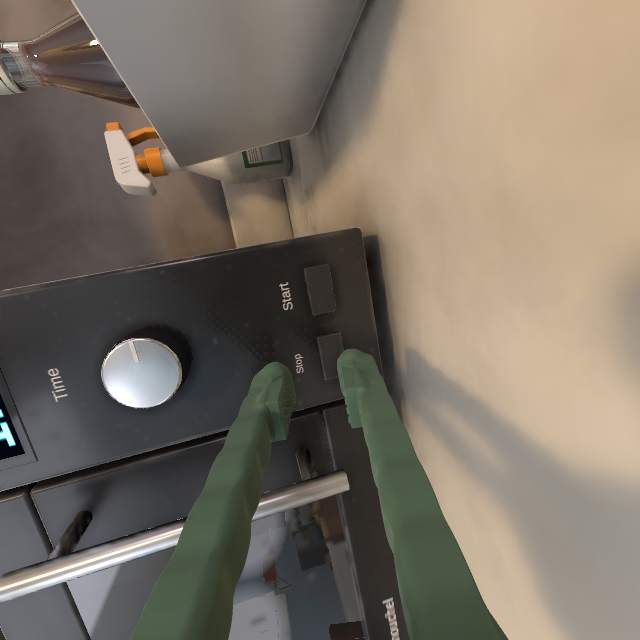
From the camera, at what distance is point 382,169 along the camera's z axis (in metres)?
0.20

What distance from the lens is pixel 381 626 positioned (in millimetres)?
268

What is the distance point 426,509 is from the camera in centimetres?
7.2

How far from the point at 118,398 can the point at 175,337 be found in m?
0.04

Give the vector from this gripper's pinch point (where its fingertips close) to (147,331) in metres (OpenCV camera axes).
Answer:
(-0.092, -0.025, 0.011)

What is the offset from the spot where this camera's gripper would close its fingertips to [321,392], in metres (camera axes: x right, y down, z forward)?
(0.003, 0.017, 0.051)

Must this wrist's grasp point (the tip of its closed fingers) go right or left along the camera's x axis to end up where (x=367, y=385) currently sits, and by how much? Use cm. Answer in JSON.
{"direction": "right", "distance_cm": 2.1}

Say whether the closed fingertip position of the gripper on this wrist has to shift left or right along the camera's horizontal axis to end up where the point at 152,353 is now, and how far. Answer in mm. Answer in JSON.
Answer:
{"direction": "left", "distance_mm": 85}

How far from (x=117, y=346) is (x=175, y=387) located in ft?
0.12

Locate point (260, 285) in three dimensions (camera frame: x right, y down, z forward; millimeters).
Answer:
(-36, -21, 201)

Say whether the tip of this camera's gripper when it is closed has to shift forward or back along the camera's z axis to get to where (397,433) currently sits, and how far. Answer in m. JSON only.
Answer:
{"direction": "back", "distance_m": 0.071}

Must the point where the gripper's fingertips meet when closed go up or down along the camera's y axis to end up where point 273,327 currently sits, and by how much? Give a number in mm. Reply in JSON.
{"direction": "up", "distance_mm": 26}

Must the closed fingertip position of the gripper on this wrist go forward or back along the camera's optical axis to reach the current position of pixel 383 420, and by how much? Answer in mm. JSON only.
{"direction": "back", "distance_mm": 61}

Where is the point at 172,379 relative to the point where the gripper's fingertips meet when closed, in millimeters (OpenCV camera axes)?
(-77, 1, 7)

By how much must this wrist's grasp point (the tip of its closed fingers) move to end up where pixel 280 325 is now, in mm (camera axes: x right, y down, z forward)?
(-23, -28, 37)

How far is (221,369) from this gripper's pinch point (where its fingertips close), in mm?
68

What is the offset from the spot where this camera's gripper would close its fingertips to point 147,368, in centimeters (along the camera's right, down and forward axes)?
(-8.8, -0.6, 0.4)

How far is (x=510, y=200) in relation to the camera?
111 mm

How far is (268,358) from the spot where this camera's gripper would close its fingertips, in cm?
5.0

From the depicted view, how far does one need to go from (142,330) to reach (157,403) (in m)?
0.04
